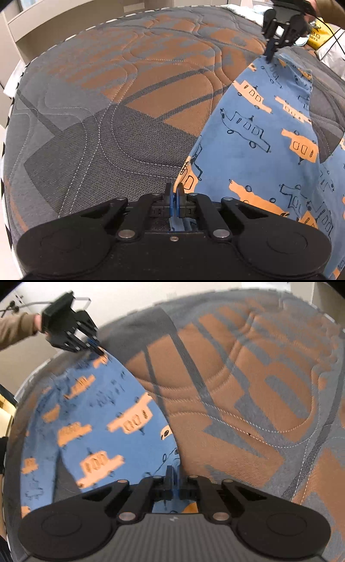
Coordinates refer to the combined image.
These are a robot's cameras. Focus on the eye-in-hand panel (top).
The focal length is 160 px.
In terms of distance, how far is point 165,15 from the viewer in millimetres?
574

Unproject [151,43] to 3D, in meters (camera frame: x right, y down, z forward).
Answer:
(-0.073, -0.308, 0.387)

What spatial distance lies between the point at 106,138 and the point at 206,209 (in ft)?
0.632

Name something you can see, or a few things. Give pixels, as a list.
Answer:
- yellow bag [317, 36]

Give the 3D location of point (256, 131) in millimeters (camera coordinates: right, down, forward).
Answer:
(113, -25, 204)

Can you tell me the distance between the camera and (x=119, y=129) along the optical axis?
0.757ft

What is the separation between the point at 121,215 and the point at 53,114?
0.304 m

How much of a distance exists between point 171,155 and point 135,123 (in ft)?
0.253

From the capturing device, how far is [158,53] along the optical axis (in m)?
0.350

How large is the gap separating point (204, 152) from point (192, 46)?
349mm

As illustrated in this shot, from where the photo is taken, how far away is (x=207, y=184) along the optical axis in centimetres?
16.8

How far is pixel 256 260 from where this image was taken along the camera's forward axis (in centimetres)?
3.9

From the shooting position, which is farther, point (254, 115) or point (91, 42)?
point (91, 42)

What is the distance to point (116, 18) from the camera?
1.953 feet

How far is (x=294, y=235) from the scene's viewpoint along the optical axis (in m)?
0.046

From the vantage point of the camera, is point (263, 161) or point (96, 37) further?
point (96, 37)

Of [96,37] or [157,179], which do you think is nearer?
[157,179]

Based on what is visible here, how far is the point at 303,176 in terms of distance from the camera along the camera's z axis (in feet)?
0.551
